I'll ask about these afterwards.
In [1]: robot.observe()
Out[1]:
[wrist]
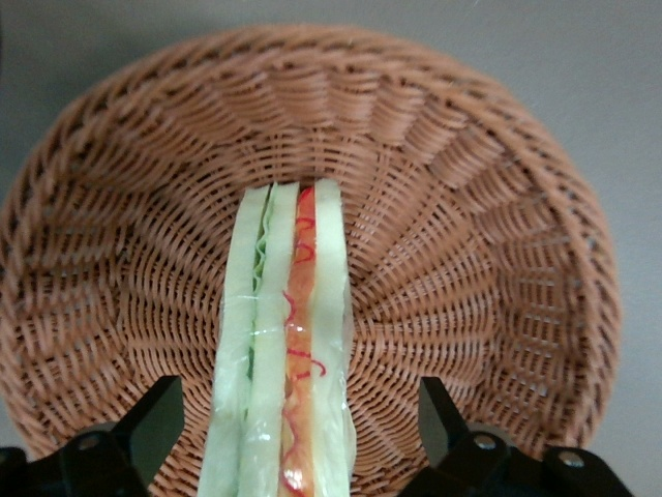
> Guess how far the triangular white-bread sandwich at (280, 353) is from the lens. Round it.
~15 centimetres
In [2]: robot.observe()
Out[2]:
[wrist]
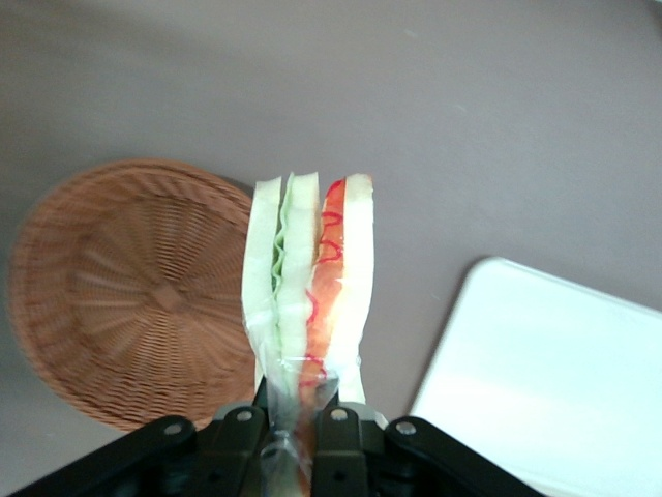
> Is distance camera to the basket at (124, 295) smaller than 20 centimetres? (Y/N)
N
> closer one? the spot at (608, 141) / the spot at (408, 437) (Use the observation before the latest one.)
the spot at (608, 141)
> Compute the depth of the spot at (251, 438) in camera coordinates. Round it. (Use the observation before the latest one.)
~14 centimetres
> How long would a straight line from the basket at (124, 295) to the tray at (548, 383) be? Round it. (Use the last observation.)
~51 centimetres
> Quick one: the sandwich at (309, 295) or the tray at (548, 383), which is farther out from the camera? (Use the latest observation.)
the tray
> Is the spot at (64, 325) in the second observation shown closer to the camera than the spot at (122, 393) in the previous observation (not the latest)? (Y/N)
N
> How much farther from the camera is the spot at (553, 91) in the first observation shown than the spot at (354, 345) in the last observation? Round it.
8 centimetres
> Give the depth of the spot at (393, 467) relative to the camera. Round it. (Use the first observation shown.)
~25 centimetres
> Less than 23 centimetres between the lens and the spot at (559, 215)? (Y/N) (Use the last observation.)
N
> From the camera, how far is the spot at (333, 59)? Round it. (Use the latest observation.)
~42 centimetres
